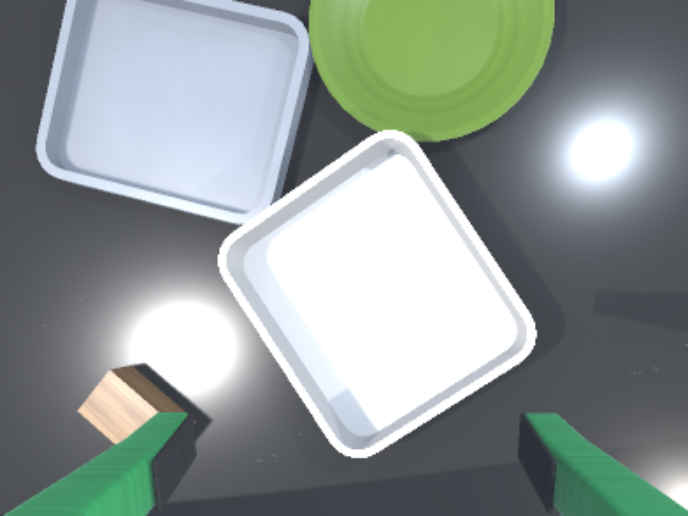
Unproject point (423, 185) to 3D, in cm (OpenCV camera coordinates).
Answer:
(6.0, -5.2, 41.8)

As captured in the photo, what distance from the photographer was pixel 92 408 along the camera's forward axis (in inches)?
16.17

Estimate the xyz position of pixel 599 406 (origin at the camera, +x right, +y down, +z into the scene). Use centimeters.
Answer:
(18.8, 10.9, 39.1)

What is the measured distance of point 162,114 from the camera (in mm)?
449

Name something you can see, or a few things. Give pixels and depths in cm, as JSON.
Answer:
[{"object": "tray", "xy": [376, 295], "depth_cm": 41.6}, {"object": "plate", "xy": [430, 18], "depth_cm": 42.6}, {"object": "block", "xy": [125, 402], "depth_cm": 40.8}]

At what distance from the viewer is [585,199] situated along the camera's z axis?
405mm

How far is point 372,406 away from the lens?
41.0 cm

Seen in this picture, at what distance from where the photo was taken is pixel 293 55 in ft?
1.439

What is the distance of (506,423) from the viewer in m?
0.399

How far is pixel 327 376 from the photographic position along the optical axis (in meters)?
0.417

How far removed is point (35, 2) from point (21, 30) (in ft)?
0.080

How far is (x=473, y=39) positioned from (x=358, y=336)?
0.231m

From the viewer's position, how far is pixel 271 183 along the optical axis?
16.39 inches
